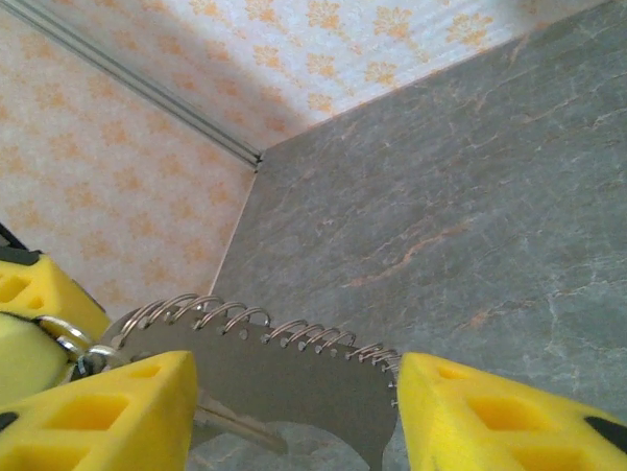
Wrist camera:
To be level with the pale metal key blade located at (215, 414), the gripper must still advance 1.6 cm.
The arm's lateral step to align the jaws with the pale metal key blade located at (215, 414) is 2.5 cm left.
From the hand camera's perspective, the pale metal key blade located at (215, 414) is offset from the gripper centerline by 3.5 cm down.
